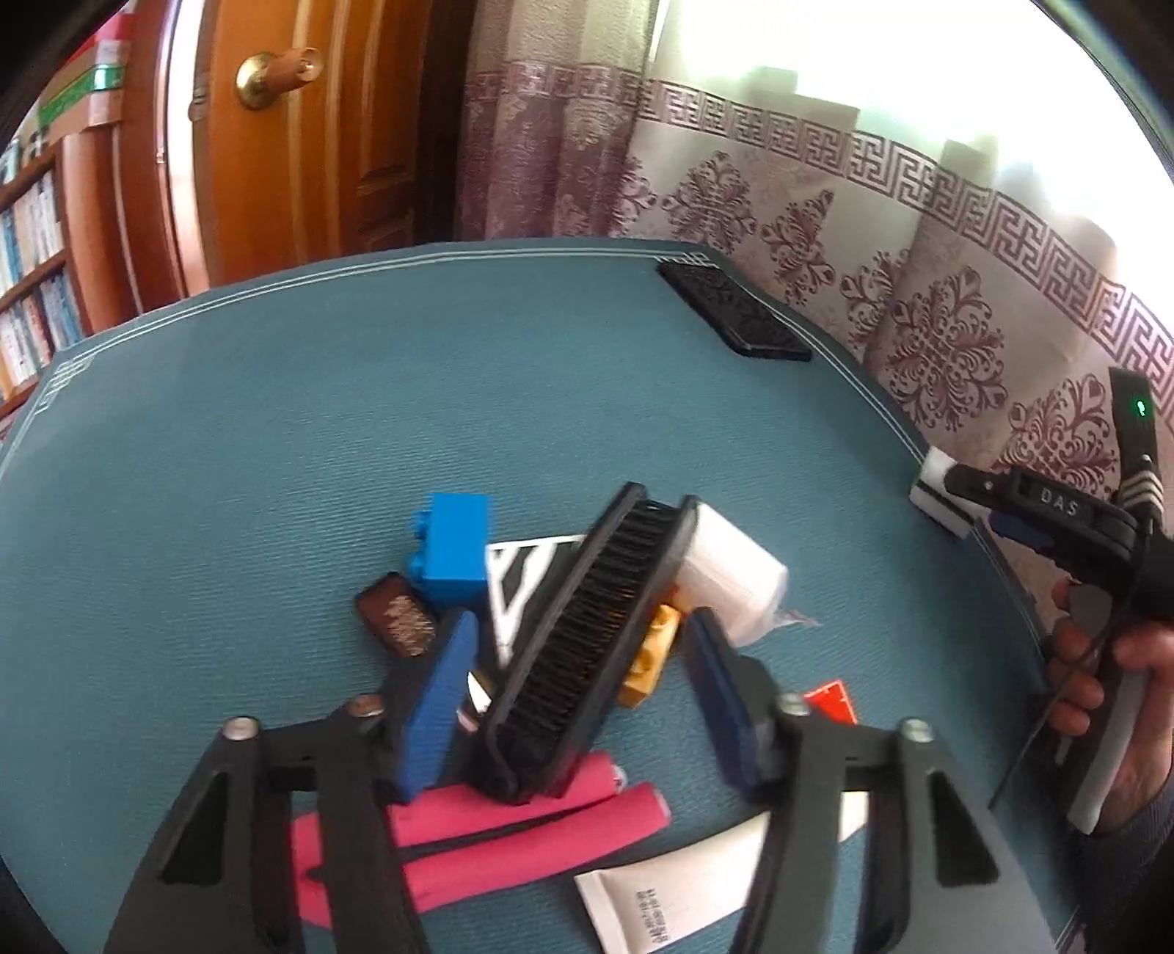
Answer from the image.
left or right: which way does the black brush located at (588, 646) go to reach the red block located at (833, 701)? right
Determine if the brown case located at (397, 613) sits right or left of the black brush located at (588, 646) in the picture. left
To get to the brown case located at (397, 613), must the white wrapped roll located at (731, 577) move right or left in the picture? left
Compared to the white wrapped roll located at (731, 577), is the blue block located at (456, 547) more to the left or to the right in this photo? left
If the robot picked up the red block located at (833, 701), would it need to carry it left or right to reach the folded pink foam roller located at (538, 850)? left
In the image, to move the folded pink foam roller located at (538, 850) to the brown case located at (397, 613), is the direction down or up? up
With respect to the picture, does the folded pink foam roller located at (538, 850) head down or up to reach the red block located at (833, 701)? up
